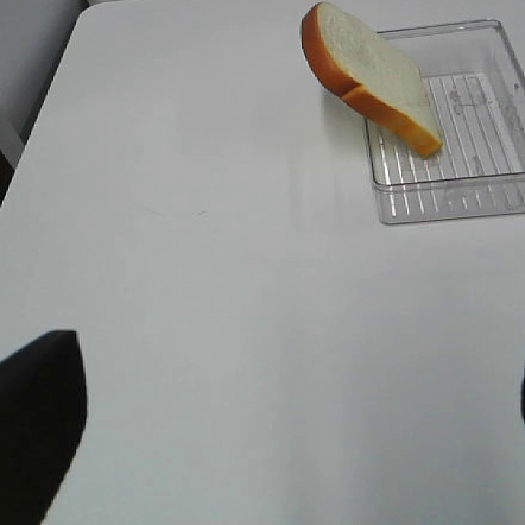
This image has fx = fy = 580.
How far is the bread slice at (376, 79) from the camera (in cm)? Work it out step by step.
Real size ≈ 13.8 cm
Edges: (301, 24), (437, 124)
Size in pixels = √((437 - 301)² + (124 - 24)²) = 169 px
Distance from the camera = focal length × real size / size in pixels = 580 × 13.8 / 169 = 47.4 cm
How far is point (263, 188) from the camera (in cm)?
48.3
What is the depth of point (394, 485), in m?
0.327
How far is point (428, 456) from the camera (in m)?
0.335
